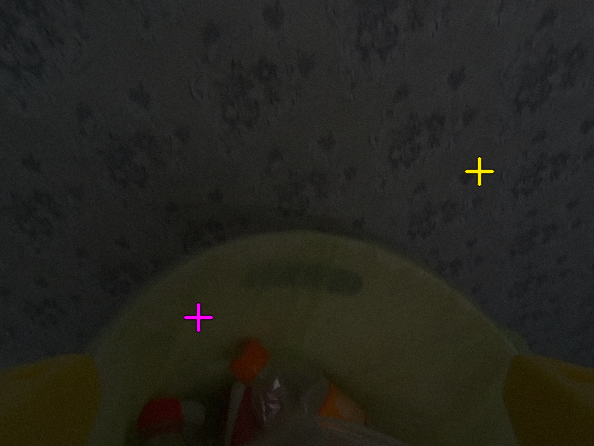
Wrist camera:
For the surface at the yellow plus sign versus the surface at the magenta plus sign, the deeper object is the surface at the yellow plus sign.
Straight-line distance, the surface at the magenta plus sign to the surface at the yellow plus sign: 22.5 cm.
